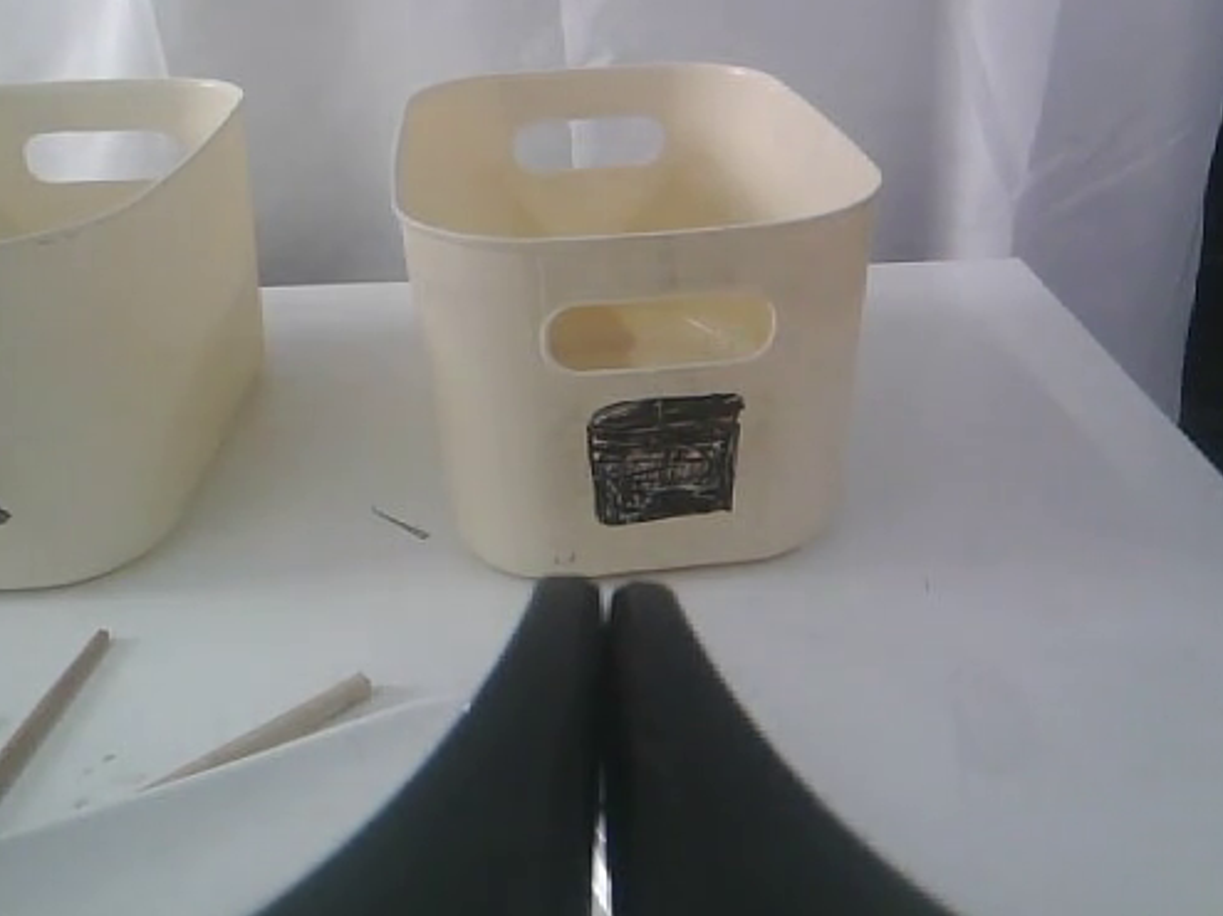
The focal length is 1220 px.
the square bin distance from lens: 381 millimetres.
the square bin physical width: 148 millimetres.
